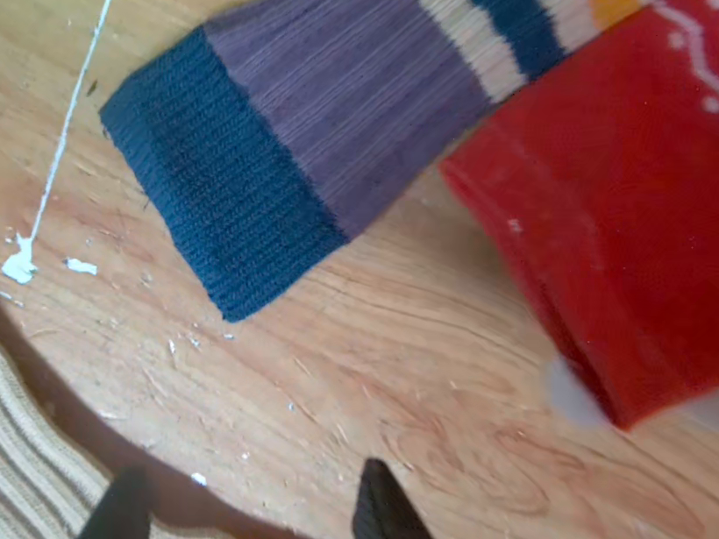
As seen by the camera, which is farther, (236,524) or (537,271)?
(236,524)

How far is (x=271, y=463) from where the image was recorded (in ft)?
0.596

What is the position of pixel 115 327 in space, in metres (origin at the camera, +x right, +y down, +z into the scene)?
(-0.077, 0.017, 0.178)

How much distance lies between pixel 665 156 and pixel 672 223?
0.016 metres

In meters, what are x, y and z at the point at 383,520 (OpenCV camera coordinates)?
(0.002, 0.031, 0.089)

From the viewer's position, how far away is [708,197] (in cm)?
15.9

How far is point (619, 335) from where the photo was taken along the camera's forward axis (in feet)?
0.488

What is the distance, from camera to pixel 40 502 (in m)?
0.179

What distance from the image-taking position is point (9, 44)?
169 millimetres

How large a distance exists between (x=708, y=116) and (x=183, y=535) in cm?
17.6

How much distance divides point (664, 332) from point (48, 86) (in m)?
0.181

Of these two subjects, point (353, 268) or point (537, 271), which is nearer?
point (537, 271)

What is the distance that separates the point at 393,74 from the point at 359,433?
0.315ft

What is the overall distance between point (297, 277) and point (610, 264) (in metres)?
0.078

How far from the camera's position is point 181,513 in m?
0.183

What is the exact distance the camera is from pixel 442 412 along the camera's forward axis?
0.181 metres

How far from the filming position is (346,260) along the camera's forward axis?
17.8 centimetres

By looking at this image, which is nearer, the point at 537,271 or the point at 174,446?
the point at 537,271

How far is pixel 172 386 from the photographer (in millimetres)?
180

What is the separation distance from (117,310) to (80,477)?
0.046 meters

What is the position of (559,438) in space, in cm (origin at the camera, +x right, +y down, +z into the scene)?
(5.1, 4.0, 18.2)
